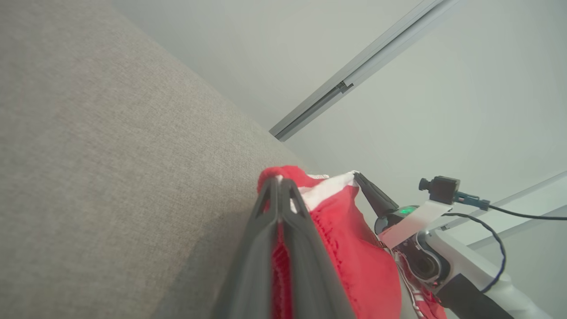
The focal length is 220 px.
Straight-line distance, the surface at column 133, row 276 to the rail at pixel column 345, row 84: 618 millimetres.
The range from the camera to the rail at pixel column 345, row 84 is 591 millimetres.
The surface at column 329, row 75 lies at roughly 565 millimetres from the camera.
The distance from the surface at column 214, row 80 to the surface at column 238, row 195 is 467 millimetres.
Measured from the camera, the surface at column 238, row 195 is 178 millimetres away.
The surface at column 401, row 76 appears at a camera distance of 582 millimetres.
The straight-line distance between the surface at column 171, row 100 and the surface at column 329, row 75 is 474 millimetres.
